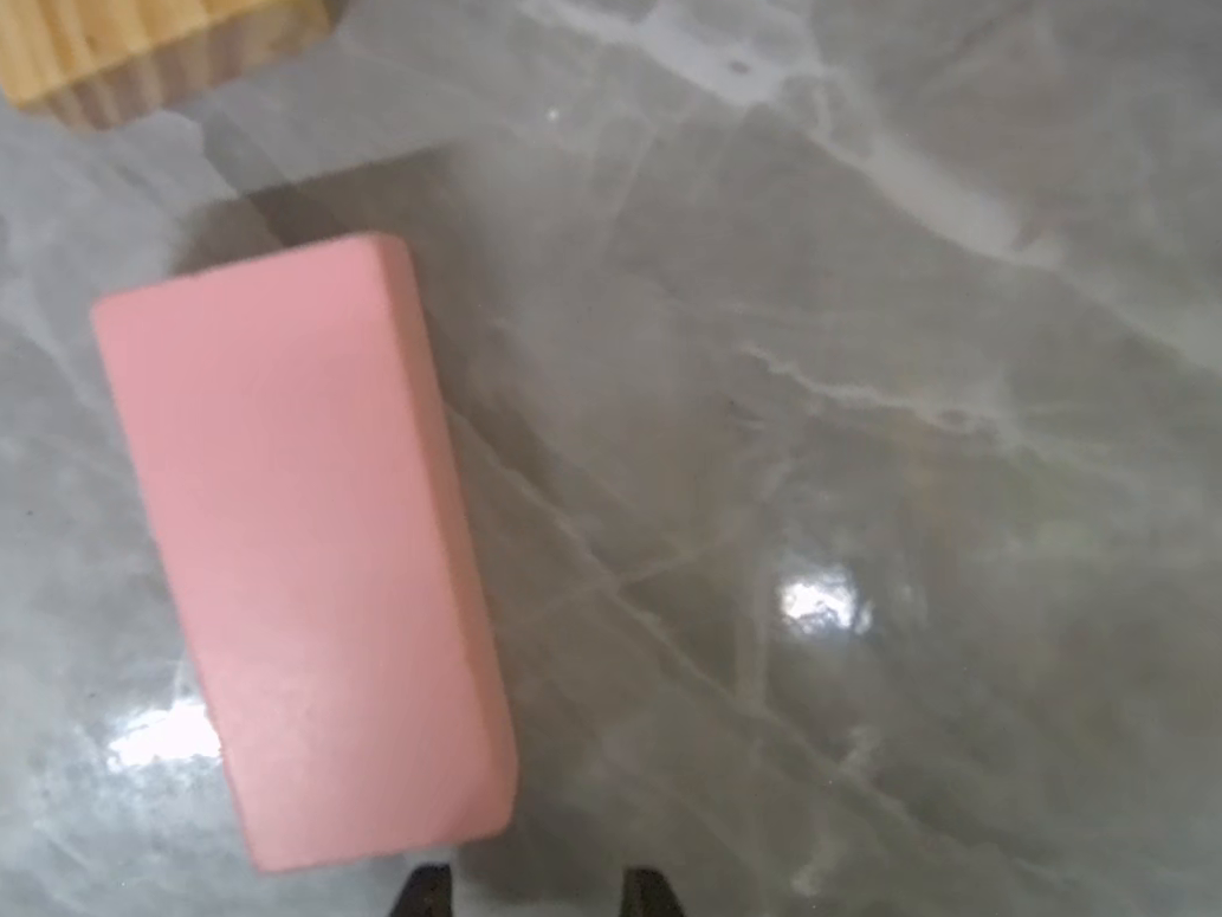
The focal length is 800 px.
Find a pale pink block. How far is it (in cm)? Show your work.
Location: (272, 366)
Endpoints: (245, 263), (389, 852)
Span in the image = sqrt((389 - 245)**2 + (852 - 263)**2) = 606 px
Actual span ~ 5.8 cm
Distance = focal length * actual span / span in the image = 800 * 5.8 / 606 = 7.7 cm
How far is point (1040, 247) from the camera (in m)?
0.09
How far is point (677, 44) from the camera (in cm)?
8.4
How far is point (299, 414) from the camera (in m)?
0.08
